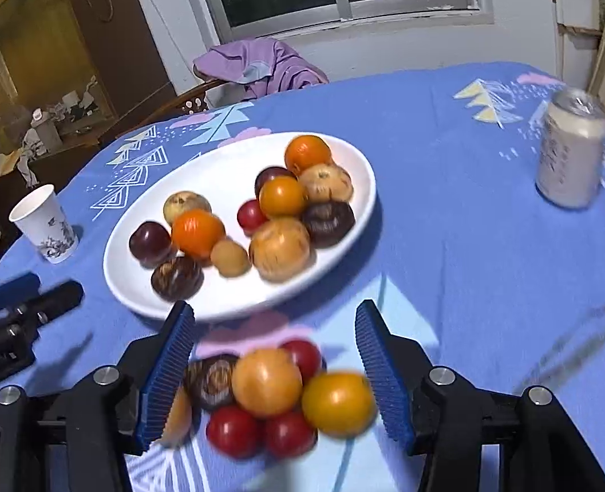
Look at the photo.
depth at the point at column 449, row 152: 14 in
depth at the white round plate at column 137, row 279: 11 in
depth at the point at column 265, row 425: 7 in
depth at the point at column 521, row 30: 38 in
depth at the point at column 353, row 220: 10 in
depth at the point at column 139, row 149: 23 in
